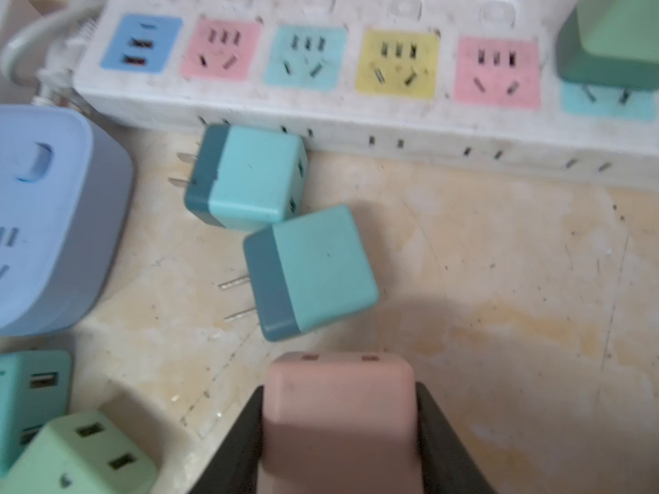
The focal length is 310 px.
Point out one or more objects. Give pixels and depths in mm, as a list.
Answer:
- pink plug (340, 428): 77 mm
- power strip (362, 113): 126 mm
- loose teal plugs (250, 177): 127 mm

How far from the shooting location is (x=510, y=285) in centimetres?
13.2

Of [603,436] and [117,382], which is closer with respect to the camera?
[603,436]

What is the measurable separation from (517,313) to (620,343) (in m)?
0.04

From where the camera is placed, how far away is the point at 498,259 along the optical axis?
0.14 m

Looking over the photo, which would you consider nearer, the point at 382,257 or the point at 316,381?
the point at 316,381

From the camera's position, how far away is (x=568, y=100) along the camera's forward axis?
0.12 metres

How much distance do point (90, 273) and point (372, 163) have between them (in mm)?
140

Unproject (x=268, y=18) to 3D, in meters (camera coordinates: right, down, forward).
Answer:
(-0.030, -0.104, 0.144)

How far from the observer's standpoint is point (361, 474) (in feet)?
0.24

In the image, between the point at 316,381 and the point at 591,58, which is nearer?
the point at 316,381

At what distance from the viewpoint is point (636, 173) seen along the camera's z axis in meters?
0.12

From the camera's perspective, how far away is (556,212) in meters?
0.14

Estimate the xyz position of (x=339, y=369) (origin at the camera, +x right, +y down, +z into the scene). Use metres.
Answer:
(0.003, 0.029, 0.080)

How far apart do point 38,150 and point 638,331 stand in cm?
26.2

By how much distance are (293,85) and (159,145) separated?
8.7cm

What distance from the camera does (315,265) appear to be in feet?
0.38

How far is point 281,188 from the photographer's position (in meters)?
0.13
